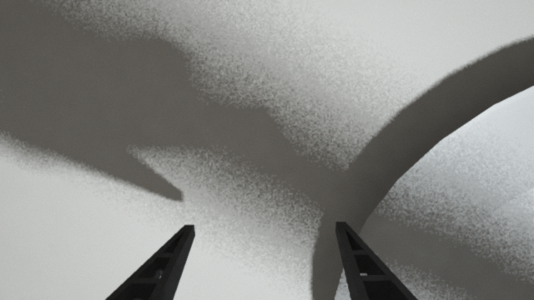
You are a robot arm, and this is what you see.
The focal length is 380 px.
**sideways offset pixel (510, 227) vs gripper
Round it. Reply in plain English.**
Around 0.11 m to the right.

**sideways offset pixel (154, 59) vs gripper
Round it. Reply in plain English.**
Around 0.05 m to the left.

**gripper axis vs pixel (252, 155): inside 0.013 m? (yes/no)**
no

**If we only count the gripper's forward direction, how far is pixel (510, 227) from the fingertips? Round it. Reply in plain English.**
Close to 0.01 m.

